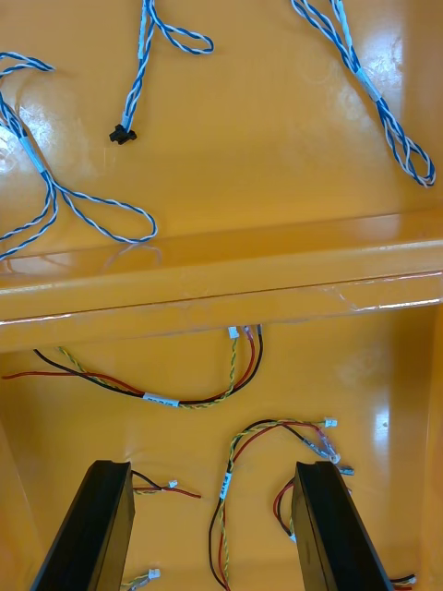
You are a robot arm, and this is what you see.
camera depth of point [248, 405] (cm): 25.1
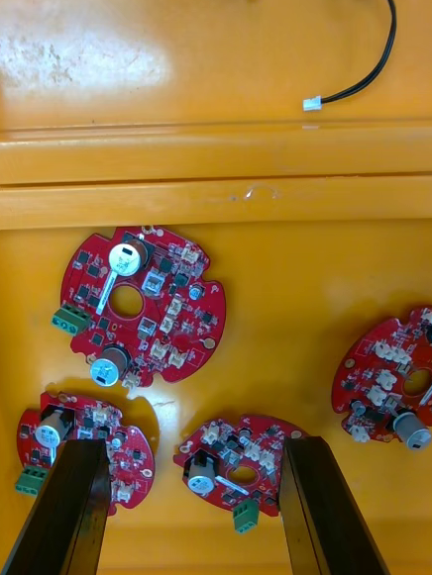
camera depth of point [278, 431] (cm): 23.5
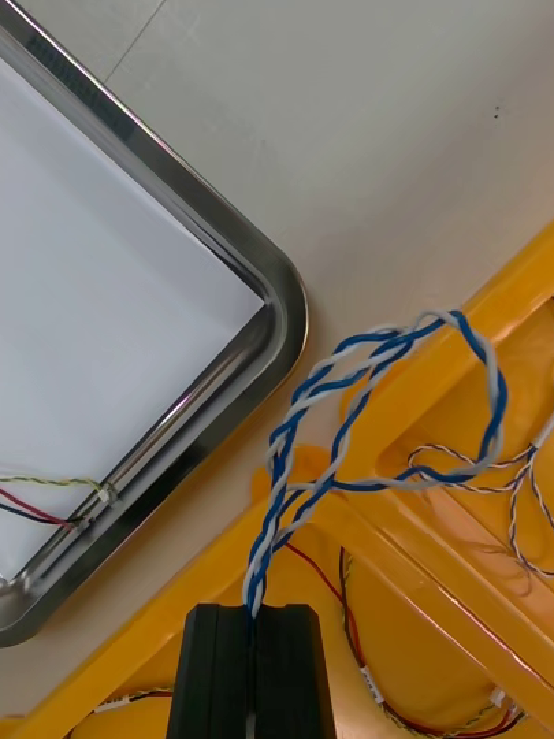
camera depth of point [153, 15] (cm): 22.8
